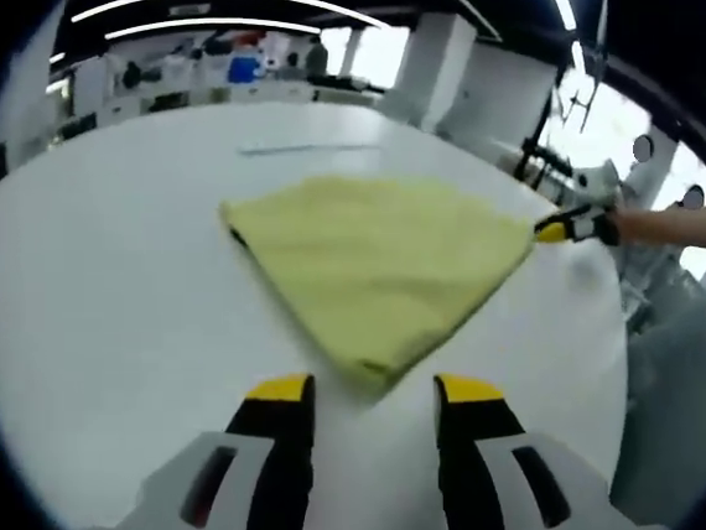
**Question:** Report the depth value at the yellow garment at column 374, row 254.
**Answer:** 0.214m

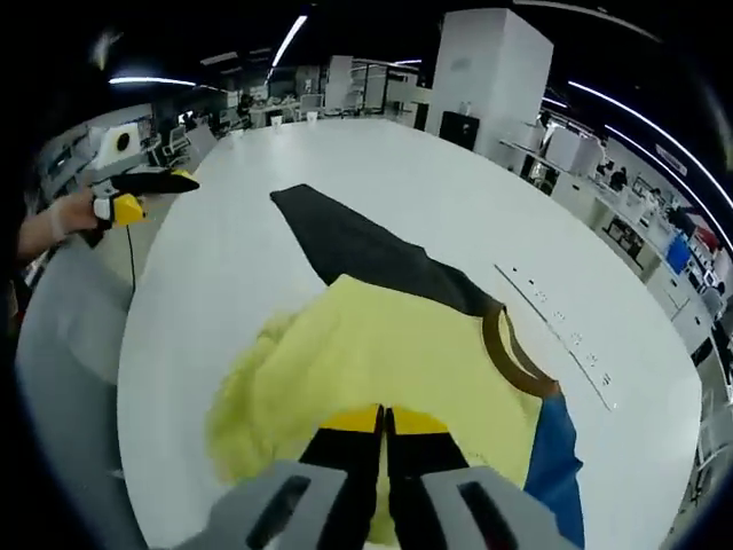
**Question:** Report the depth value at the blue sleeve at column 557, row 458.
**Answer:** 0.144m

